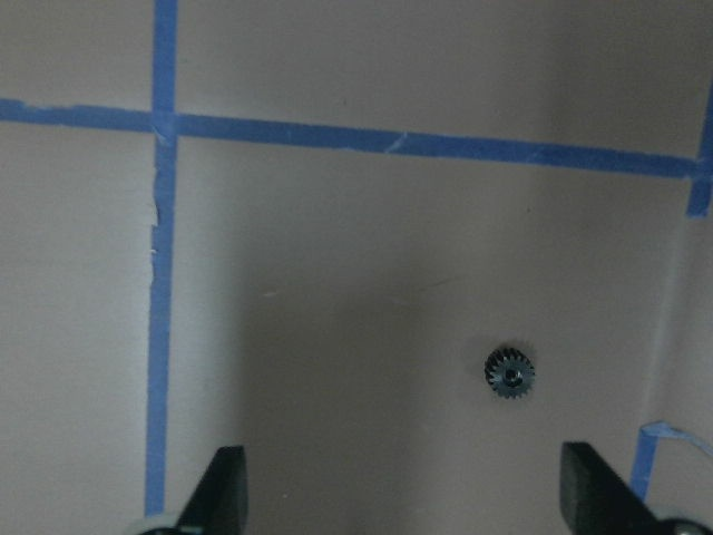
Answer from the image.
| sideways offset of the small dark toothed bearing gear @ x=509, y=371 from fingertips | right 2 inches |
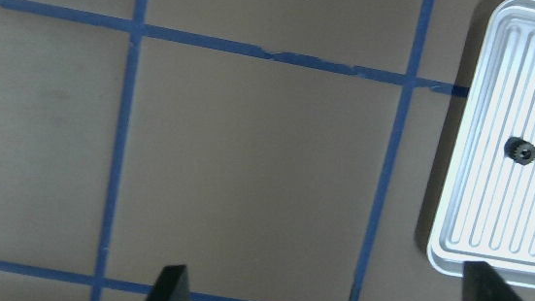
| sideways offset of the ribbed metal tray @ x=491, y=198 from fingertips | right 7 inches |
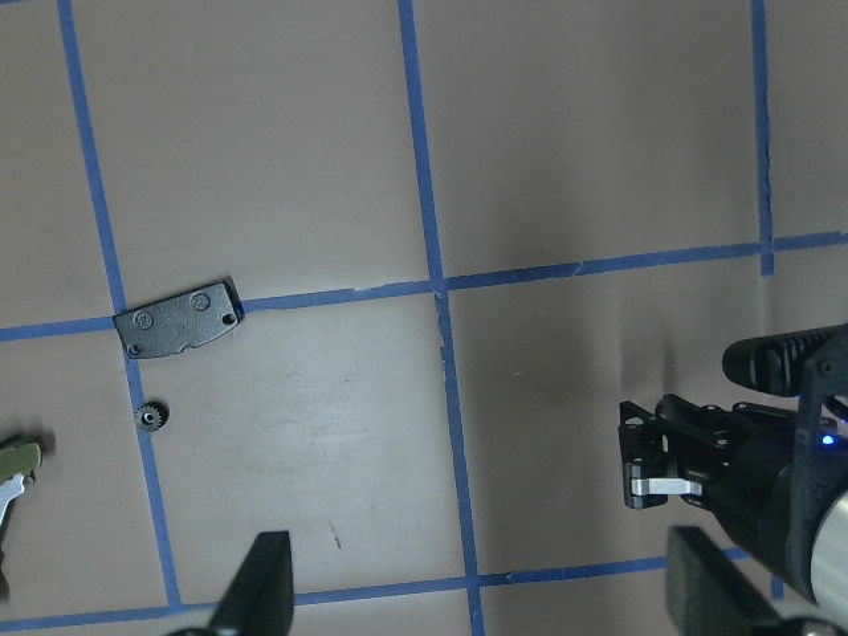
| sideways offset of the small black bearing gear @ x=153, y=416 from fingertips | left 9 inches |
